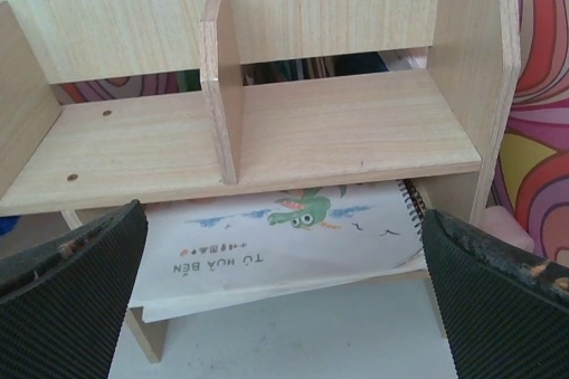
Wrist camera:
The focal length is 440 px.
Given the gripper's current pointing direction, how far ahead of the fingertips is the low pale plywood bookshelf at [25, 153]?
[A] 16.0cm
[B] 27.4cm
[A] 16.0cm
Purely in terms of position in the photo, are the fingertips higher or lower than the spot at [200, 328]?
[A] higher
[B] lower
[A] higher
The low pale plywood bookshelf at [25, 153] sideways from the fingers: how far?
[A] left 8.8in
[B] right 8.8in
[A] left 8.8in
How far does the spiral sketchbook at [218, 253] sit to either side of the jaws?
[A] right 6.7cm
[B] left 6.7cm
[B] left 6.7cm
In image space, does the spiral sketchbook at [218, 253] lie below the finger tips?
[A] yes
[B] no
[A] yes
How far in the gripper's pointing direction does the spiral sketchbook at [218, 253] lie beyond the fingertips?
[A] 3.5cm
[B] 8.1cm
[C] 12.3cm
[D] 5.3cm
[C] 12.3cm
